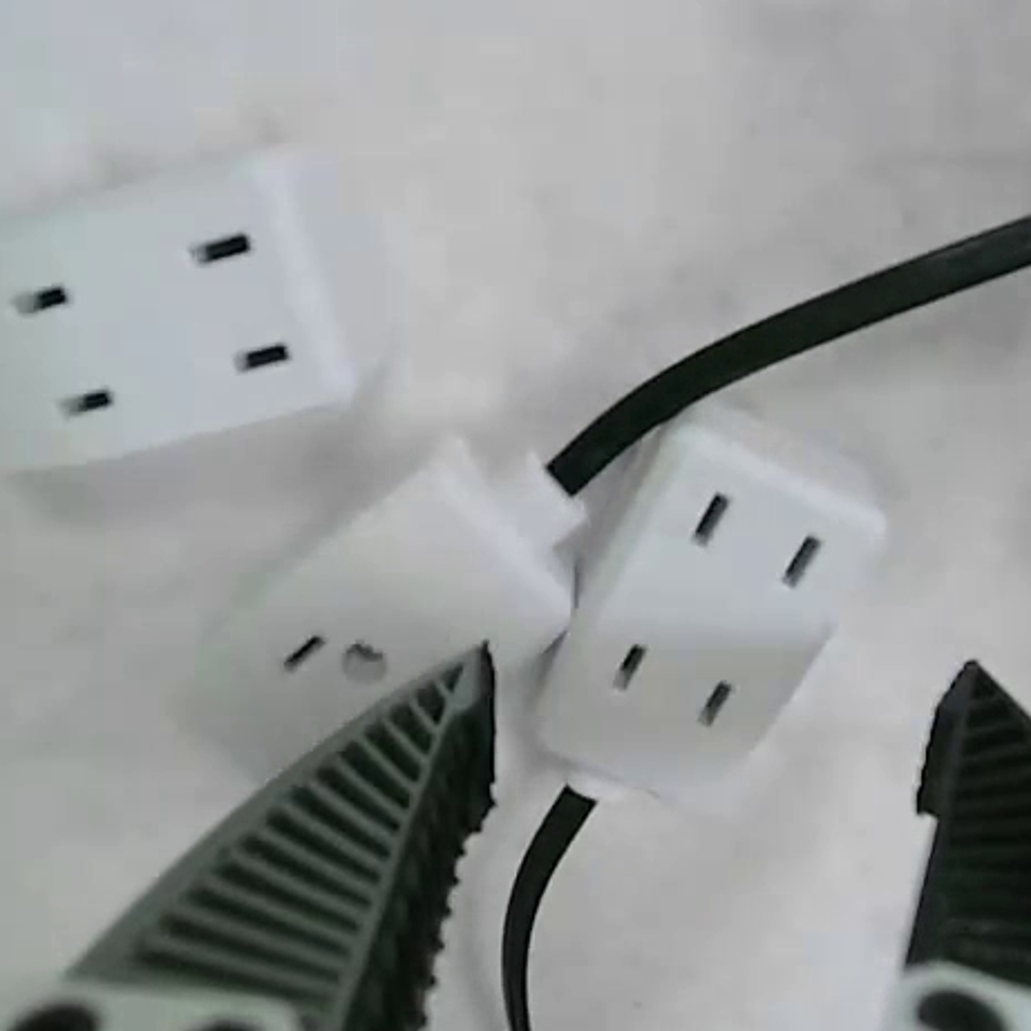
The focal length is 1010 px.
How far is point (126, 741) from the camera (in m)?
0.148
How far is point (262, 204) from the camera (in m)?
0.109
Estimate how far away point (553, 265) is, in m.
0.117
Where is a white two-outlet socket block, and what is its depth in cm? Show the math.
Pixel: (707, 602)
Endpoints: (582, 563), (802, 678)
Apparent size = √((802 − 582)² + (678 − 563)²) = 248 px
Real size ≈ 3.1 cm
Distance from the camera = focal length × real size / apparent size = 1010 × 3.1 / 248 = 12.6 cm
